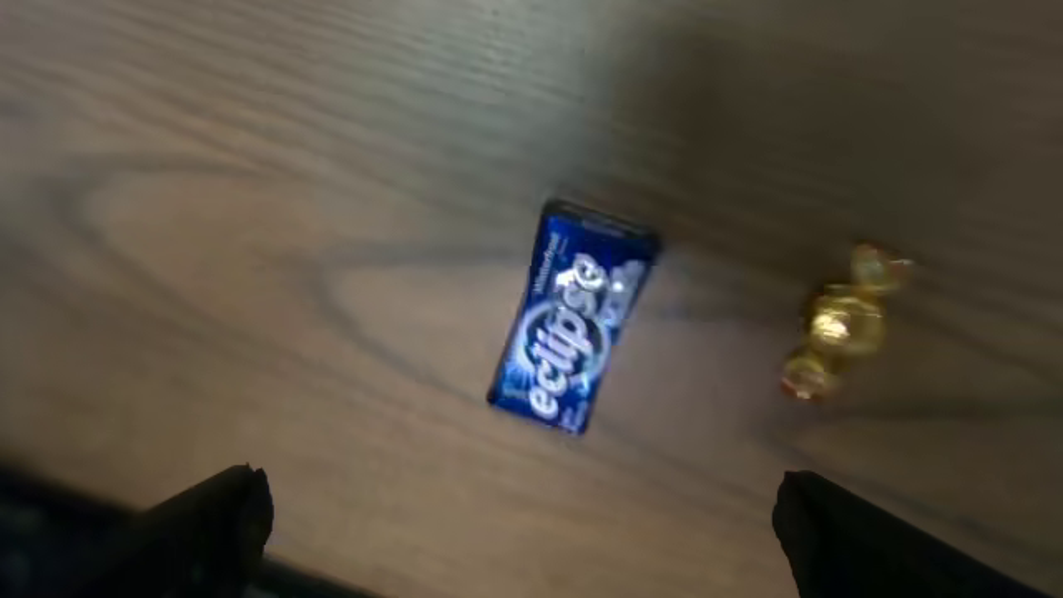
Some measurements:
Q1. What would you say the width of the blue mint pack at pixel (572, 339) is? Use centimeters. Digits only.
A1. 3.7

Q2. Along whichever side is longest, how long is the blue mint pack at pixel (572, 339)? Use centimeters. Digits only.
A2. 8.2

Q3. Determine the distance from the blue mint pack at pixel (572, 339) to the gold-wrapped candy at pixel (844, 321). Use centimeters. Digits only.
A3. 8.9

